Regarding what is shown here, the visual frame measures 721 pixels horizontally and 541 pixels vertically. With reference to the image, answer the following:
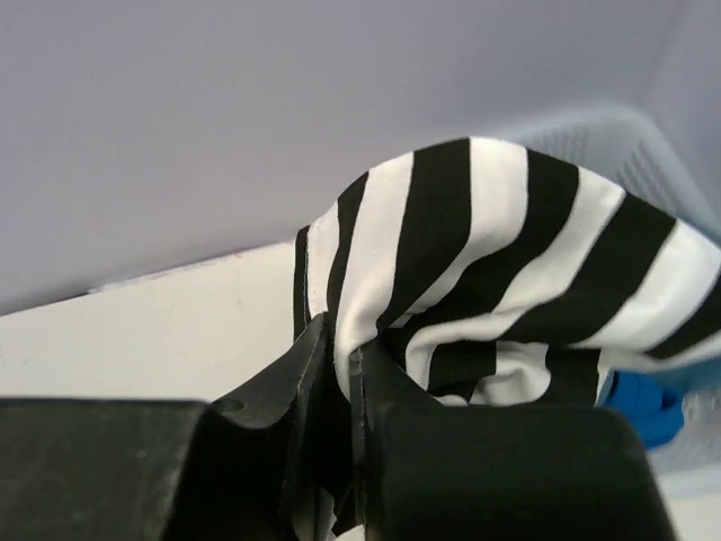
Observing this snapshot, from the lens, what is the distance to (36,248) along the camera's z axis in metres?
0.531

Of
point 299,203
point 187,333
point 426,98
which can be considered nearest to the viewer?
point 426,98

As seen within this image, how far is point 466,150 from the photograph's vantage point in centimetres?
13.0

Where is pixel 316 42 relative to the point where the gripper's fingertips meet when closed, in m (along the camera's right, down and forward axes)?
(-0.029, -0.203, 0.199)

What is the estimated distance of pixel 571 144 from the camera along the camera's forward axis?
18.93 inches

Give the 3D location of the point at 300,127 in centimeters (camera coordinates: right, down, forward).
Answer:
(-5.9, -14.4, 42.6)

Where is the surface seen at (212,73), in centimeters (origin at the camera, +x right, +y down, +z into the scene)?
(-12.2, -16.7, 35.9)

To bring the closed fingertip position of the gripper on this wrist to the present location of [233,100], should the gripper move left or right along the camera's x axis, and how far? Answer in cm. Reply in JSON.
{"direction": "left", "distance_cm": 10.5}

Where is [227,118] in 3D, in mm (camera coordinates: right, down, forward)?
(-123, -145, 402)

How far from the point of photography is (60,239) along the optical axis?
52.2 cm

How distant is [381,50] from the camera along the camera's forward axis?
1.191ft

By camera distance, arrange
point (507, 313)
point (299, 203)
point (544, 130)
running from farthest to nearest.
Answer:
point (299, 203) > point (544, 130) > point (507, 313)

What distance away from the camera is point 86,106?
0.368 m

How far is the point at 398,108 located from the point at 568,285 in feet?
1.082

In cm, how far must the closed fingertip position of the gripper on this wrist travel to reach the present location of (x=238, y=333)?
43.3

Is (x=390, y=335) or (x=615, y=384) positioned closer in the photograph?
(x=390, y=335)

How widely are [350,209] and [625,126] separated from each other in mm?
435

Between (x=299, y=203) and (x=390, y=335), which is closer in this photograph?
(x=390, y=335)

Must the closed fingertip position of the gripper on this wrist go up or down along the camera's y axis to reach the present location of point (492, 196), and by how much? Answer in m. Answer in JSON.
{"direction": "up", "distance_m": 0.040}

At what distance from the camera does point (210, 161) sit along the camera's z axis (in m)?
0.448

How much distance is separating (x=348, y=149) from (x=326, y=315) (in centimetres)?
35.2

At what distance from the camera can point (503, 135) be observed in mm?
468

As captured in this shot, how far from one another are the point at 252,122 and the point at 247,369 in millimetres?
284

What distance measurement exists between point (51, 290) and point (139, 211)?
0.799ft

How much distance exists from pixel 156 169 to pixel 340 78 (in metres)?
0.210

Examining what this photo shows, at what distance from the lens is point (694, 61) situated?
372mm

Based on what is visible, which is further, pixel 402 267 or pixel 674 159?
pixel 674 159
